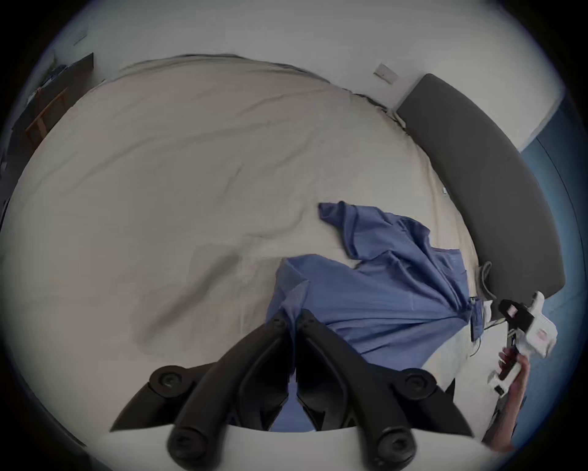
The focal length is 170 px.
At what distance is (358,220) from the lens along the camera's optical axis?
271mm

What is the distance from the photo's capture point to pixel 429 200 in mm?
488

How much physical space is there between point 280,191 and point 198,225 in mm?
130

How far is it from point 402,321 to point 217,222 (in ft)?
1.029

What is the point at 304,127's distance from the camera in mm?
379

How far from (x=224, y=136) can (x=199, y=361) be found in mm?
348

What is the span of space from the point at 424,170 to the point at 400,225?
22.40 inches

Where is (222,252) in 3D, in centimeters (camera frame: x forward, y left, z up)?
(19.3, 8.5, -1.9)

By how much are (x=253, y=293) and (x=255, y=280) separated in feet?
0.051

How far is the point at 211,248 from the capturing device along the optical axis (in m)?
0.190

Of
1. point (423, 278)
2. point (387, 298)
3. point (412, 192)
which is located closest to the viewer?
point (387, 298)

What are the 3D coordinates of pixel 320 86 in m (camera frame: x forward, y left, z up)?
(0.655, -0.129, 0.747)

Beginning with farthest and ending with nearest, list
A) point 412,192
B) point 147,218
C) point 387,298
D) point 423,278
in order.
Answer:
point 412,192 → point 423,278 → point 387,298 → point 147,218

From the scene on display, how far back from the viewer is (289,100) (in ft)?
1.436

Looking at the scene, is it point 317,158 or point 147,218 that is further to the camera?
point 317,158

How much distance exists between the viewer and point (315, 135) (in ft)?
1.245

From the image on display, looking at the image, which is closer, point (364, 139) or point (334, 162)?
point (334, 162)

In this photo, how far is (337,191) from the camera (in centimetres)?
30.9

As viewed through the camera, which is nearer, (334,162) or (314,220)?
(314,220)

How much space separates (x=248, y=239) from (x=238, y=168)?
0.123 metres

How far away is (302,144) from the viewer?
34.0cm

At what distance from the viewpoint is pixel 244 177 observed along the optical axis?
0.824 feet

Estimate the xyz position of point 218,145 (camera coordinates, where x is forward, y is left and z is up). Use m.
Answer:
(0.262, 0.134, 0.161)
